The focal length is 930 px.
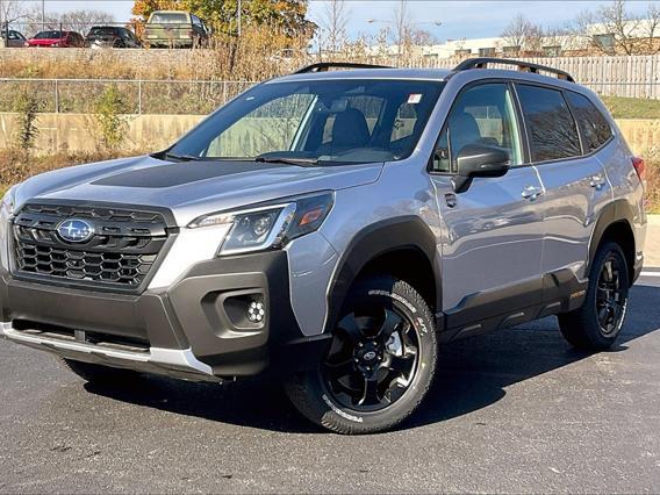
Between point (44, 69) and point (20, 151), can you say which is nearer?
point (20, 151)

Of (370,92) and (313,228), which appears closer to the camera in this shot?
(313,228)

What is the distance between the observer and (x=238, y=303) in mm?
4147

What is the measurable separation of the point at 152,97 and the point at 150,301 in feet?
81.1

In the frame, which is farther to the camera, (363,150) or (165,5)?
(165,5)

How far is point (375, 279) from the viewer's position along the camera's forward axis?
4742mm

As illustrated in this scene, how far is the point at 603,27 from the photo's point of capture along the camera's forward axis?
55948 mm

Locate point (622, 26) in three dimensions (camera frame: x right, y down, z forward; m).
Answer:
(15.92, -12.06, 51.10)

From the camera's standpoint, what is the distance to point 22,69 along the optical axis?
3516cm

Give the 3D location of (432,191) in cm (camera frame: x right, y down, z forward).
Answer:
(55, -30, 500)

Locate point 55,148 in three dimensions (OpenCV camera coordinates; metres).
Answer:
(-7.20, -2.60, 24.39)

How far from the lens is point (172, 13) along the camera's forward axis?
129ft

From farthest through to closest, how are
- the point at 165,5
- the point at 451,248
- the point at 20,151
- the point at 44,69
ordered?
the point at 165,5 → the point at 44,69 → the point at 20,151 → the point at 451,248

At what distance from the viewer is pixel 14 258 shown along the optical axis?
4585 mm

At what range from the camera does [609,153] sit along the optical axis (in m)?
6.76

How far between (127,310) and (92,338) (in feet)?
1.08

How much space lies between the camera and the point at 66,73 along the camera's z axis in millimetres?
34214

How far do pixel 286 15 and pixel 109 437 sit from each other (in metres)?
37.2

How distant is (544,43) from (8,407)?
5270cm

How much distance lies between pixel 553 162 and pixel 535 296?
36.6 inches

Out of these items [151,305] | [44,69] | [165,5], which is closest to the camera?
[151,305]

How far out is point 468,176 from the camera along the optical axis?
518 centimetres

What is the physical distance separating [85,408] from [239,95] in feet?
7.72
